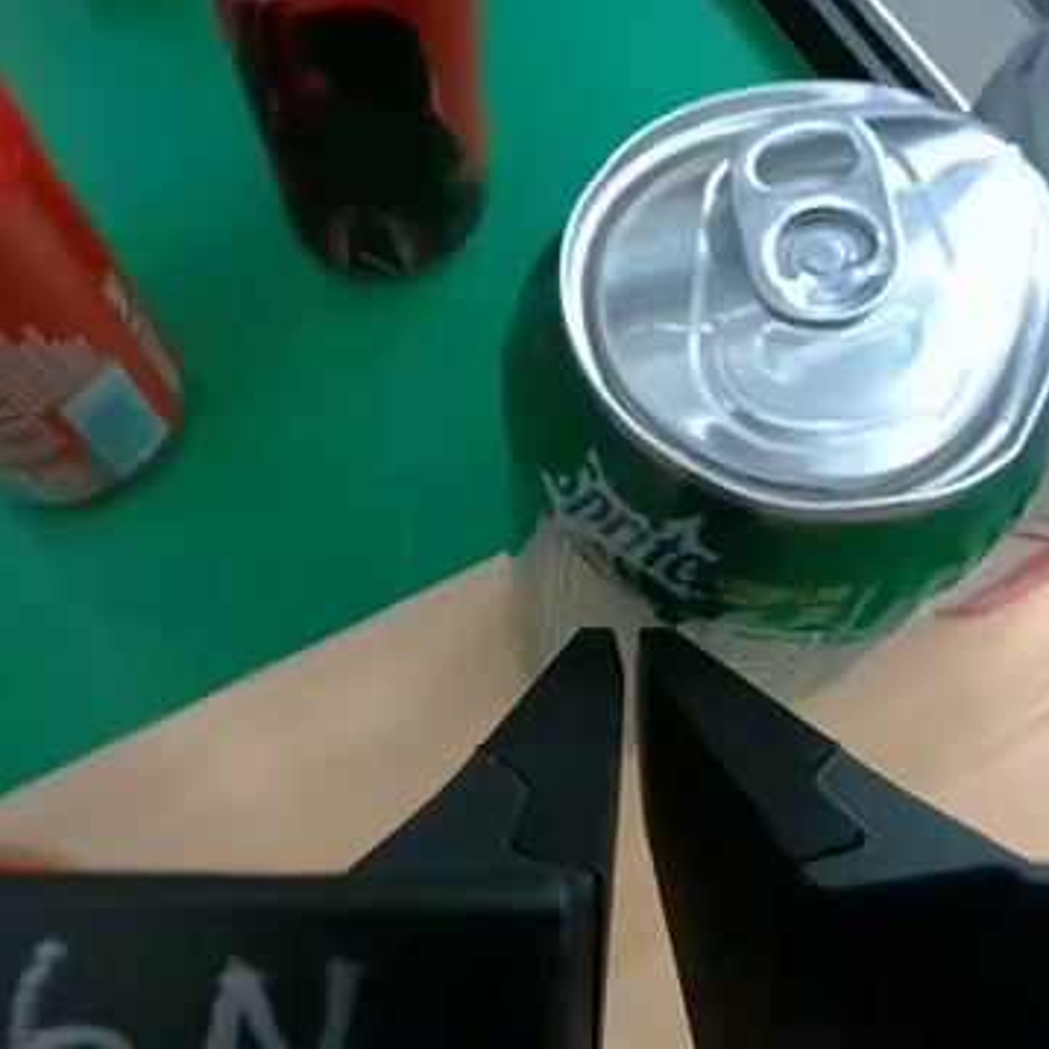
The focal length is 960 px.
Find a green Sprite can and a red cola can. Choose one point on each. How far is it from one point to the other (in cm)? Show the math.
Green Sprite can: pixel (798, 314), depth ≈ 9.2 cm
Red cola can: pixel (361, 62), depth ≈ 21.4 cm
Difference across the image ≈ 10.7 cm
Depth difference = 21.4 - 9.2 = 12.2 cm
Straight-line distance = sqrt(difference across the image^2 + depth difference^2) = sqrt(10.7^2 + 12.2^2) = 16.2 cm
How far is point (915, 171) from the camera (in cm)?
9.9
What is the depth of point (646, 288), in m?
0.095
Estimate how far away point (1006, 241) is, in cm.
9.7
